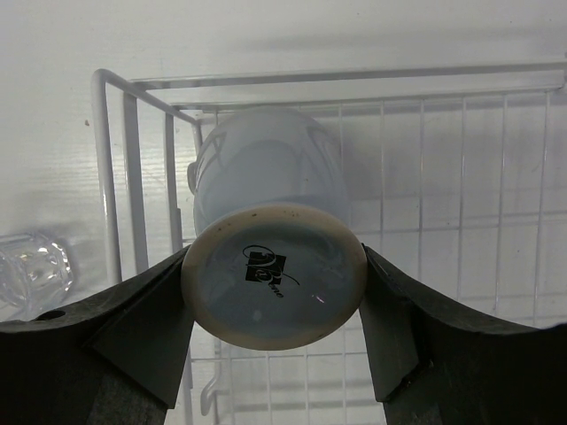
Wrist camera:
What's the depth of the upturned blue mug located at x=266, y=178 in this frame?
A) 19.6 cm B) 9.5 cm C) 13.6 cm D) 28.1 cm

C

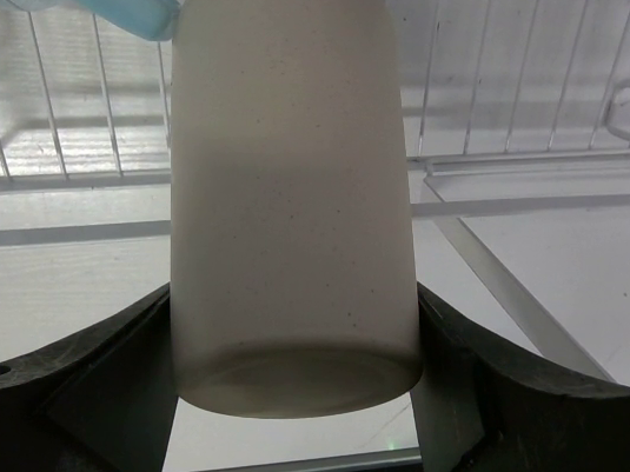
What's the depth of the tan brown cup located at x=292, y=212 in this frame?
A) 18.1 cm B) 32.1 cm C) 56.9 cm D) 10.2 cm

D

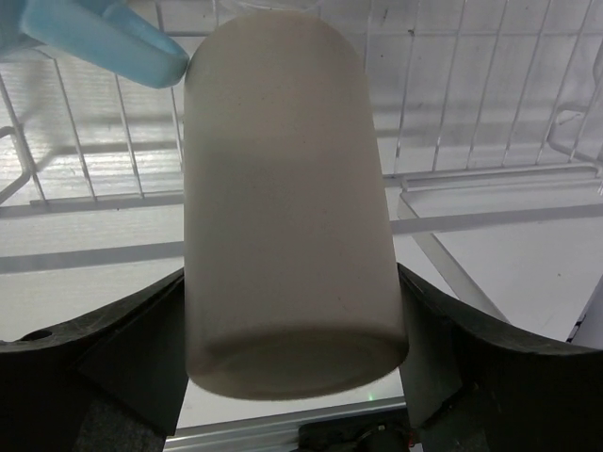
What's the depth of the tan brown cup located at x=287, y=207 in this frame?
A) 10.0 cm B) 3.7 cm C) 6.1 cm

A

